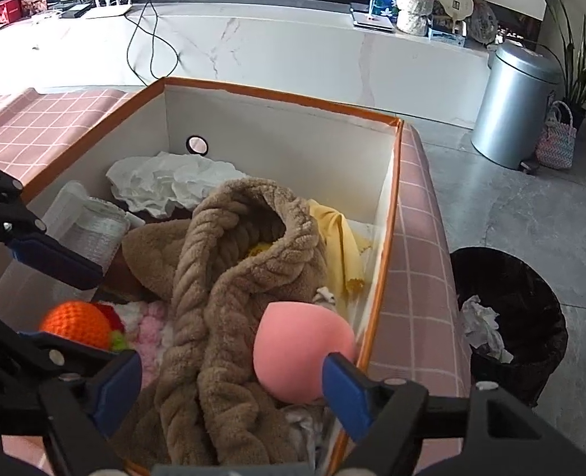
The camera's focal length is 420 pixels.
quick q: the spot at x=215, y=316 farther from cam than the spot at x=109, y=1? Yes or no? No
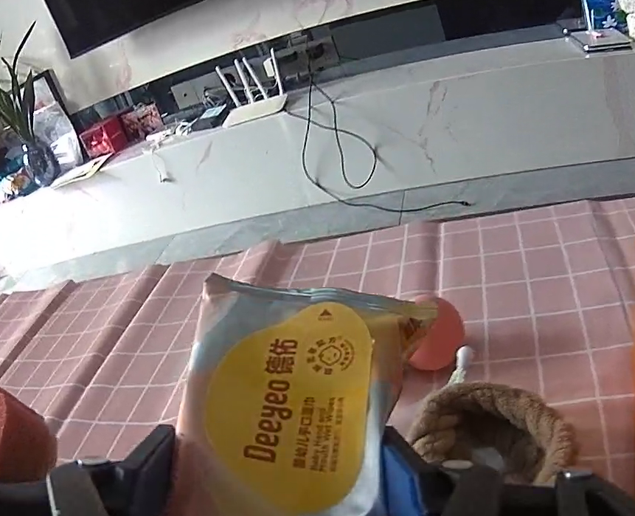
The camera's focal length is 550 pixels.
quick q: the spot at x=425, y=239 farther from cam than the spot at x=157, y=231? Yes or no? No
